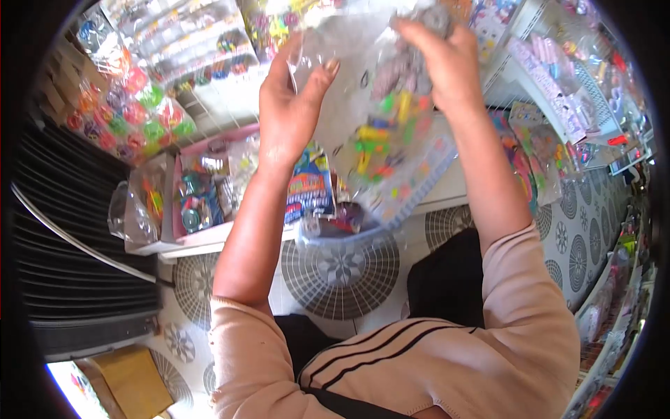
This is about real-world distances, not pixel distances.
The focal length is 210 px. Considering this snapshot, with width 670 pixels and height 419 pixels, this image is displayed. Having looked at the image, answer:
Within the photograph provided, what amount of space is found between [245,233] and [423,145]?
17.81 inches

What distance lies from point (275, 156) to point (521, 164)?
36.48 inches

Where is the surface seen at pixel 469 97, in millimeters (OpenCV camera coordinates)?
(113, -100, 140)

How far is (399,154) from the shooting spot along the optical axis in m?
0.430

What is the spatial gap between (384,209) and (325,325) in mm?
429

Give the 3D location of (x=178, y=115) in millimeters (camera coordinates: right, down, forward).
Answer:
(-427, -260, 407)

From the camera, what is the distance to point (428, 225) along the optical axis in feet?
2.316

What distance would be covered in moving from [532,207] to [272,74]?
1.001 metres

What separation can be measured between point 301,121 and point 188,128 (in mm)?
523

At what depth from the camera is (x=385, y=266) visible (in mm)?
678

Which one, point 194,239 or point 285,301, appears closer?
point 194,239

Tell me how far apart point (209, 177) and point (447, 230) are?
79.9 cm

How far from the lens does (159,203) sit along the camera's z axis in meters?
0.478

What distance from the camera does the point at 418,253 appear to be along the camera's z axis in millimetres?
675

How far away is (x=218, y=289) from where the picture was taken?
23.0 centimetres

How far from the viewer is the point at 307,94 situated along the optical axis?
0.161 m

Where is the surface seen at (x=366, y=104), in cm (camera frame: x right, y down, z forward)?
(4.7, -18.0, 32.2)

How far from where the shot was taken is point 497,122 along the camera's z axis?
2.289 ft

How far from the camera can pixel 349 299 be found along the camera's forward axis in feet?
2.134
